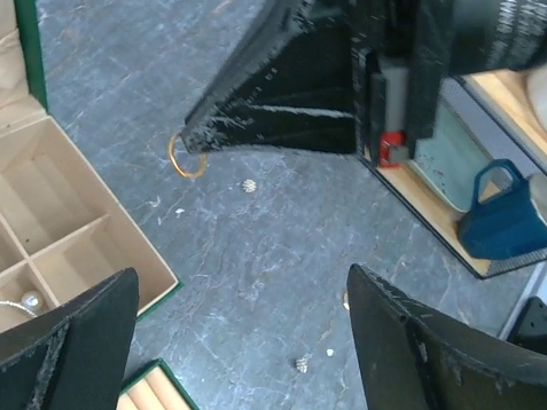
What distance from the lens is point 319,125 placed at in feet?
0.617

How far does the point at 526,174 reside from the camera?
1.768ft

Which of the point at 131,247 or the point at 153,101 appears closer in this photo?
the point at 131,247

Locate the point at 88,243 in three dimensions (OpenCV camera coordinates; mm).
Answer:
(-155, 32, 368)

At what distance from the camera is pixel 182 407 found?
340 millimetres

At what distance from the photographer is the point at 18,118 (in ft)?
1.070

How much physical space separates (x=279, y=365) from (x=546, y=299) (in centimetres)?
44.7

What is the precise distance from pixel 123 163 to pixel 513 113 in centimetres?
38.3

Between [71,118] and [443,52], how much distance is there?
0.364m

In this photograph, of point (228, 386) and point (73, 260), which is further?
point (228, 386)

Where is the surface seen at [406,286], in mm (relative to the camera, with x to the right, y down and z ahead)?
(155, 96, 531)

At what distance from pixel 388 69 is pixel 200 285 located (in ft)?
0.998

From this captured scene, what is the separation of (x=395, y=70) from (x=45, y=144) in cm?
31.7

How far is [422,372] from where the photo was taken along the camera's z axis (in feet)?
0.288

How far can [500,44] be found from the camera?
14.6 centimetres

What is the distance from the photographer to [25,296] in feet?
1.051

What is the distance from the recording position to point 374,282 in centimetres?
12.7

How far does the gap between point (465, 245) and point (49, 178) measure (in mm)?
488

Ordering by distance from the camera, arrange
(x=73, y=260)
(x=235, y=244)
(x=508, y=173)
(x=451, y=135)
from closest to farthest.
(x=73, y=260)
(x=235, y=244)
(x=508, y=173)
(x=451, y=135)

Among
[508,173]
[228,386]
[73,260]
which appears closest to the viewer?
[73,260]

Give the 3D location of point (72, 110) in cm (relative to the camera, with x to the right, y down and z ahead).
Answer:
(-18.9, -8.9, 41.5)

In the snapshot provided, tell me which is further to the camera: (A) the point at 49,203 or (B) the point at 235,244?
(B) the point at 235,244

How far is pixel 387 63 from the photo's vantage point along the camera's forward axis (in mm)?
149
